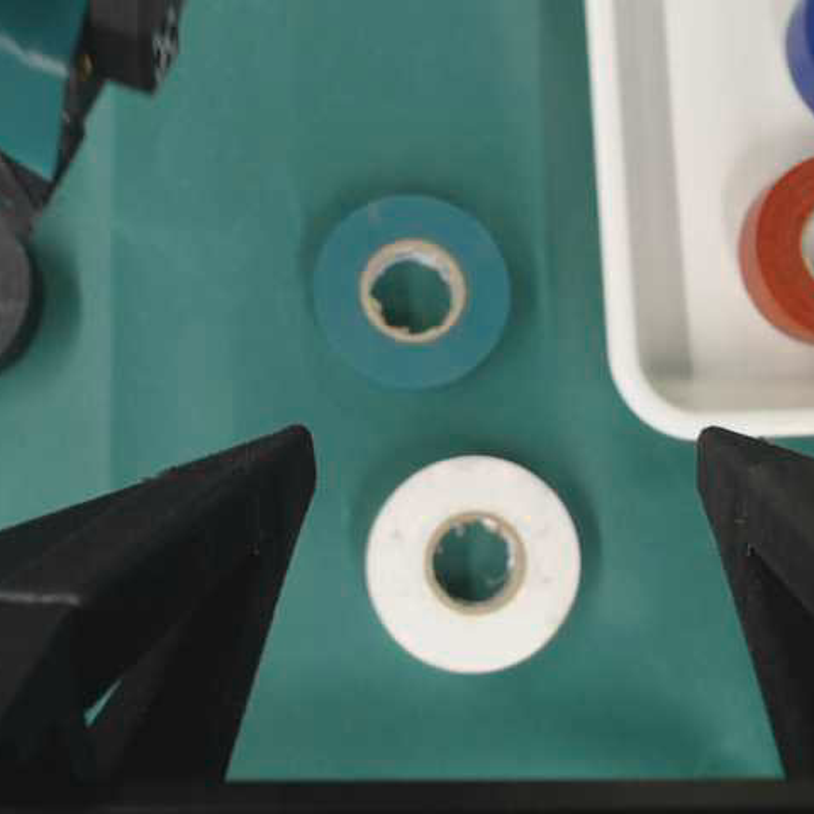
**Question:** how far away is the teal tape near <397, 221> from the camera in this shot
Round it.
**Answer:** Maybe 39cm.

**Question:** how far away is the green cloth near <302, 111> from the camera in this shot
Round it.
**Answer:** Maybe 41cm.

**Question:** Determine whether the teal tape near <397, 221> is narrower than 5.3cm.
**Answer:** no

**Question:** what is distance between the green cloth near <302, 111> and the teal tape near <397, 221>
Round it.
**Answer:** I'd say 6cm.

